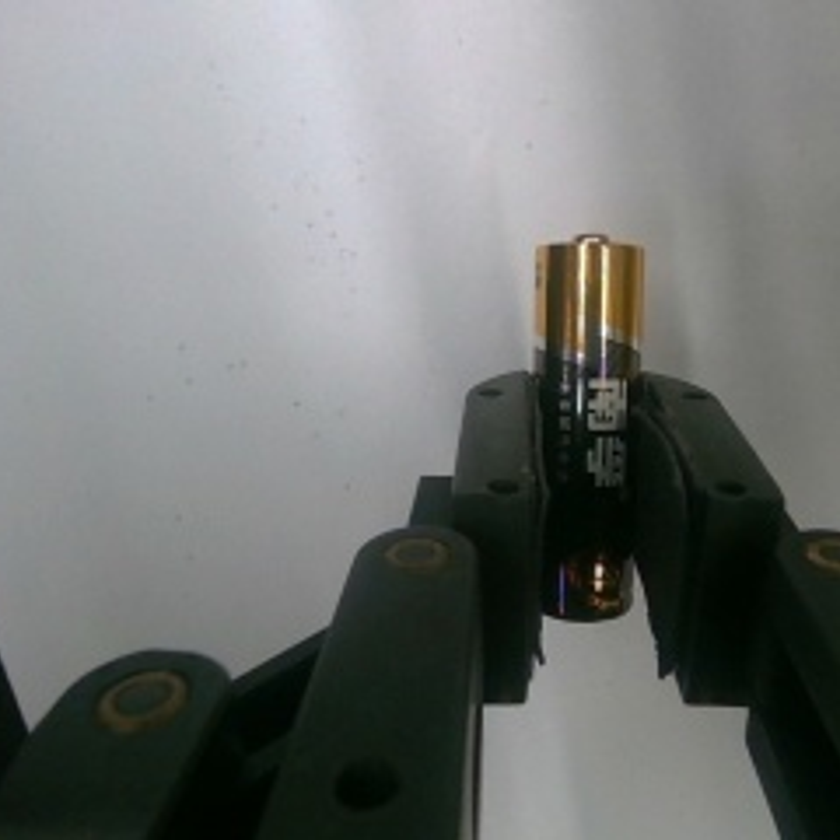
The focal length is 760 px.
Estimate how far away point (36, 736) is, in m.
0.053
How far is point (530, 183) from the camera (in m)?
0.132
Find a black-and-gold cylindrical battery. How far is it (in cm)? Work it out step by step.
Pixel: (589, 271)
Edge pixels: (589, 236), (589, 617)
Apparent span = 617 - 236 = 381 px
Actual span ≈ 4.8 cm
Distance = focal length * actual span / apparent span = 760 * 4.8 / 381 = 9.6 cm
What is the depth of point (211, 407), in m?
0.138
